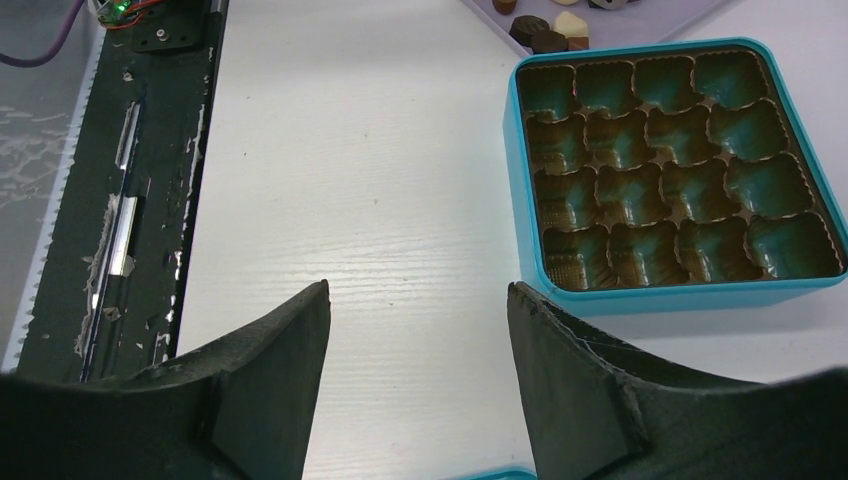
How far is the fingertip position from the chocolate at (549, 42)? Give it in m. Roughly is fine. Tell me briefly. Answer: About 0.31 meters straight-line.
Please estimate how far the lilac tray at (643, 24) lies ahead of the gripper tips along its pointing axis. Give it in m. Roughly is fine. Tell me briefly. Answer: Still 0.32 meters.
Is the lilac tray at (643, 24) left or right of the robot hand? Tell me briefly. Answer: Looks like right.
